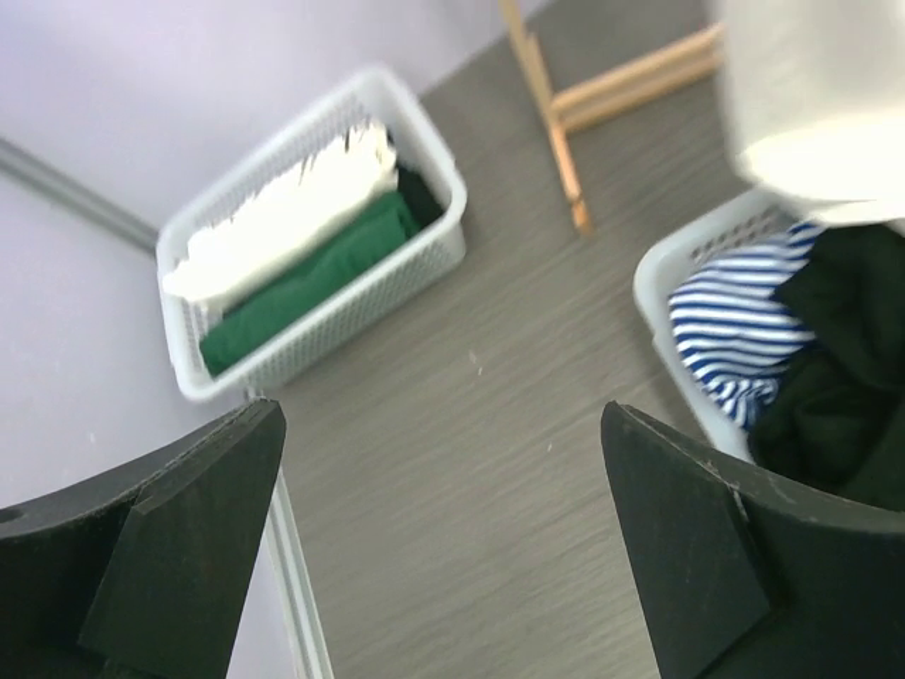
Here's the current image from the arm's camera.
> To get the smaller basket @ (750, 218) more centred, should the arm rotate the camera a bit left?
no
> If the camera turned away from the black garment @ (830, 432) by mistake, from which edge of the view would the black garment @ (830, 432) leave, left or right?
right
